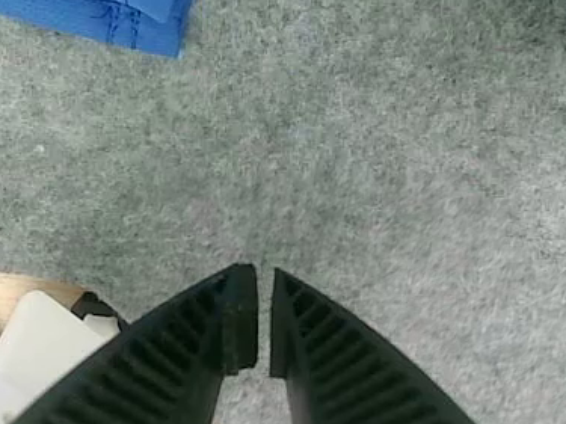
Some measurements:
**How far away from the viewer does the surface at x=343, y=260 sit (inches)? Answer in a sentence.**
The range from the camera to the surface at x=343, y=260 is 9.1 inches.

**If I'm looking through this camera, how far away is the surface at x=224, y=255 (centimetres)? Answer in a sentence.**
From where the picture was taken, the surface at x=224, y=255 is about 22.5 centimetres away.

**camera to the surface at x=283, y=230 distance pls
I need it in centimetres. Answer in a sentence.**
The z-distance from the camera to the surface at x=283, y=230 is 22.5 centimetres.

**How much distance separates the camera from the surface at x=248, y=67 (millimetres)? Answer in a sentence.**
Along the camera's viewing axis, the surface at x=248, y=67 is 204 millimetres out.

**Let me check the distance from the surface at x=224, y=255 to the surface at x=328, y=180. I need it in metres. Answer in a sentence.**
Measured in 3D, the distance from the surface at x=224, y=255 to the surface at x=328, y=180 is 0.042 metres.

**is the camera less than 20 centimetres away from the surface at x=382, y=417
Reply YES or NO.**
YES.

